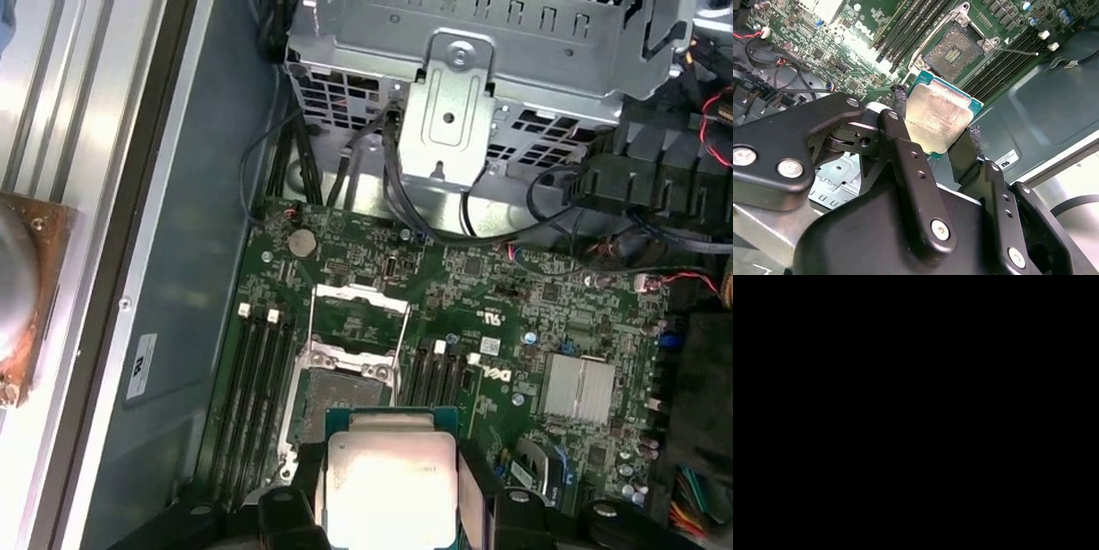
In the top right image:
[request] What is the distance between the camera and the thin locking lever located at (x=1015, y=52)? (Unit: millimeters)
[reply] 280
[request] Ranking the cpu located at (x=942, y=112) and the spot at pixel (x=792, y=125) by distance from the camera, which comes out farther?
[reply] cpu located at (x=942, y=112)
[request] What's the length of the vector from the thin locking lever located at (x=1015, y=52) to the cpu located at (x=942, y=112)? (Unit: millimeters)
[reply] 198
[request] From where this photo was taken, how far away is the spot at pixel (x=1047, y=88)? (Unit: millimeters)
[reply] 259
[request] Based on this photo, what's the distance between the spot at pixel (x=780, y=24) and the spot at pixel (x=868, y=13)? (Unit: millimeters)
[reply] 110
